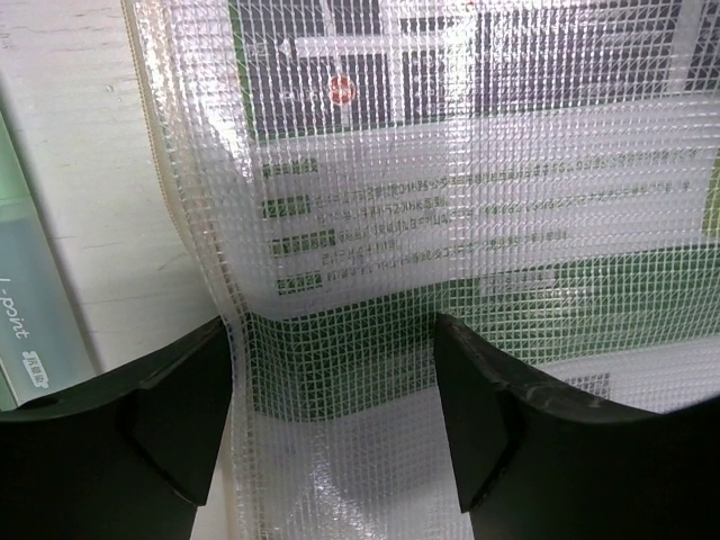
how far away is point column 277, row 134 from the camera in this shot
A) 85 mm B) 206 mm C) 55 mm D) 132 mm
D
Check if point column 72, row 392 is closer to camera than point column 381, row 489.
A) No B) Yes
B
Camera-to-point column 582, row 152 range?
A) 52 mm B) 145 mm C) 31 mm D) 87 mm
B
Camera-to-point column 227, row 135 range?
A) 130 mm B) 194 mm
A
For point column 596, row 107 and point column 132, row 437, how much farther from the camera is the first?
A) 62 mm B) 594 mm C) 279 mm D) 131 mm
A
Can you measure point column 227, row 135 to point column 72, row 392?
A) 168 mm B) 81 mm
B
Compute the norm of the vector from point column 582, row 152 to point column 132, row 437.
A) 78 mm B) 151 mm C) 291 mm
B
